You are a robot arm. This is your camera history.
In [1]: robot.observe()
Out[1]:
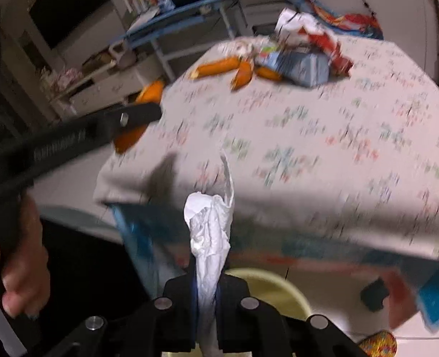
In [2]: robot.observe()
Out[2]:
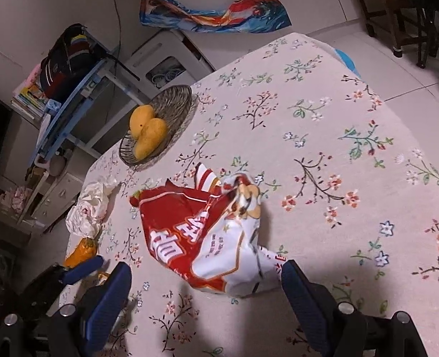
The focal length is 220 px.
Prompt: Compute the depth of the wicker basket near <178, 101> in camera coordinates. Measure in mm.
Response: 300 mm

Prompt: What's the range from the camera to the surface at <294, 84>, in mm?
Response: 206 mm

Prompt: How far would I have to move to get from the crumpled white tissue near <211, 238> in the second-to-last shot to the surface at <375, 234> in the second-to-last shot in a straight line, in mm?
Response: 145 mm

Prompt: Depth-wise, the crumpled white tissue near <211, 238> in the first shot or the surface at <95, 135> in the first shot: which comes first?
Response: The surface at <95, 135> in the first shot

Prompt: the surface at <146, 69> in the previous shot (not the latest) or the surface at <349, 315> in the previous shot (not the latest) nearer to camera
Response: The surface at <349, 315> in the previous shot (not the latest)

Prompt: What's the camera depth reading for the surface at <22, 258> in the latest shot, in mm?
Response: 2549 mm

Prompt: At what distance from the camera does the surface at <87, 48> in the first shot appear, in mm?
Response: 1714 mm

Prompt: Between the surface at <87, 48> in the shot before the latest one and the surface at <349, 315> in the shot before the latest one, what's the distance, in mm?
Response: 2743 mm

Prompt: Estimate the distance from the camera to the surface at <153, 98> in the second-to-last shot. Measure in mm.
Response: 154 mm

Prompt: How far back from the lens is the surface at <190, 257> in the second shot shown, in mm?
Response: 127 mm

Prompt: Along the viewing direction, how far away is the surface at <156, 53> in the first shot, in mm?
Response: 1504 mm

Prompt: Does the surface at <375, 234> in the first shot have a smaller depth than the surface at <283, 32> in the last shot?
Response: Yes

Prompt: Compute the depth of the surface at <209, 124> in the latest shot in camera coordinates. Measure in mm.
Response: 253 mm

